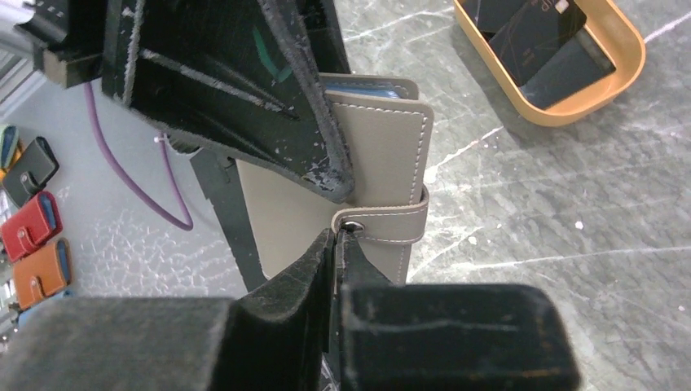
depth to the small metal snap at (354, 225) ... 14 centimetres
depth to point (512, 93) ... 33 centimetres
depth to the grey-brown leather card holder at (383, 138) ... 12 centimetres
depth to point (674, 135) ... 31 centimetres
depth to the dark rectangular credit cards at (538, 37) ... 34 centimetres
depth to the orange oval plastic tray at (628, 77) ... 30 centimetres
